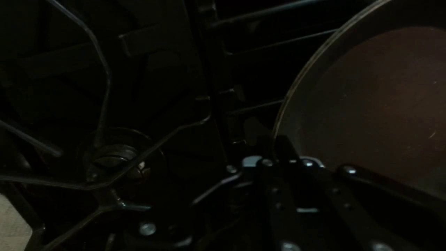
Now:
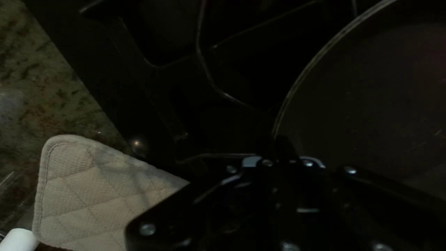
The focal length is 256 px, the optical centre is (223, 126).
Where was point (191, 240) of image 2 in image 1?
on the gripper
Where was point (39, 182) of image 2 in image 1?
out of view
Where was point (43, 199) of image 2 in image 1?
out of view
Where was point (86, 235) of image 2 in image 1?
out of view
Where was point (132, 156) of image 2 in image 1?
out of view
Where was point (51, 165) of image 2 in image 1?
out of view
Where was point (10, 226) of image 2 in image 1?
out of view
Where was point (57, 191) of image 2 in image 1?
out of view
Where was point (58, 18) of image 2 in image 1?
out of view
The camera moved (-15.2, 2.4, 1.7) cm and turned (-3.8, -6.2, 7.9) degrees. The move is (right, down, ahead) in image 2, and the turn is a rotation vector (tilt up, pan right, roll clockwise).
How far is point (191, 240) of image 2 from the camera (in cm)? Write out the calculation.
Same point in image 1: it moves with the camera, so can't triangulate
Estimated depth ≈ 8.8 cm
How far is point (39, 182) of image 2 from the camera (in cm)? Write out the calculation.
Same point in image 1: out of view, so can't triangulate
Estimated depth ≈ 29.3 cm
